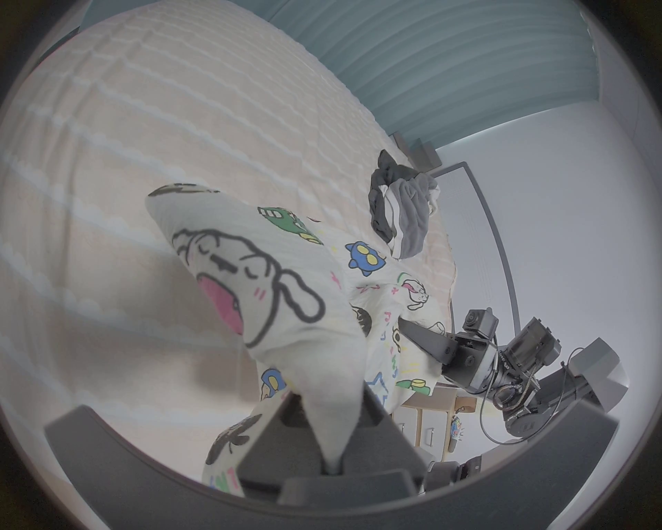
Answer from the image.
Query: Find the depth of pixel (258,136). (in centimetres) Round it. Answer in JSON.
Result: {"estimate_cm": 24}
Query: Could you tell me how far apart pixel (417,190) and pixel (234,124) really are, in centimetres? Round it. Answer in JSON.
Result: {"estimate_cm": 51}
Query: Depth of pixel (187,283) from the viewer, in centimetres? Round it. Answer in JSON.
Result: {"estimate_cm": 14}
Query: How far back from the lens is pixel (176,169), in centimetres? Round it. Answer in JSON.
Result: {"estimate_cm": 14}
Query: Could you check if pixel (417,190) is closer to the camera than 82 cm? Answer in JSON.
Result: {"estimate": true}
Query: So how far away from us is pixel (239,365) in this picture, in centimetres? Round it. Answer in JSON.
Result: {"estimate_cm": 15}
